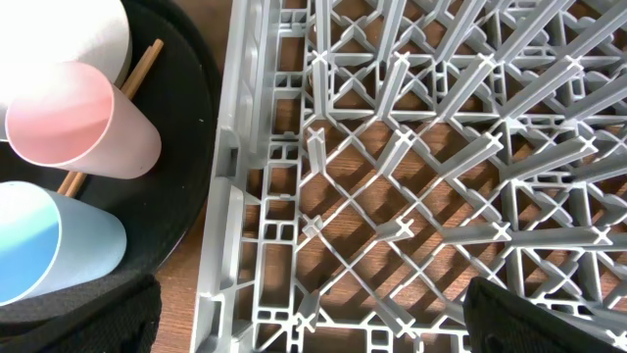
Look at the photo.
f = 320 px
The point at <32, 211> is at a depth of 23.0 centimeters.
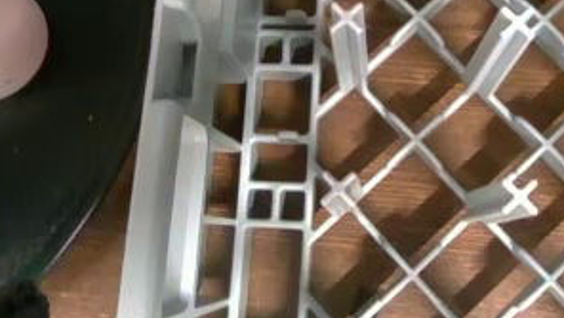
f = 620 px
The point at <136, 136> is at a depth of 28.8 centimeters.
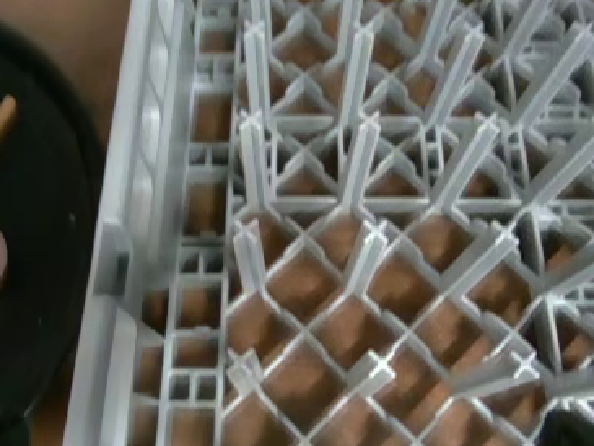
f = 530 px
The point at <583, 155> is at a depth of 27.2 centimeters.
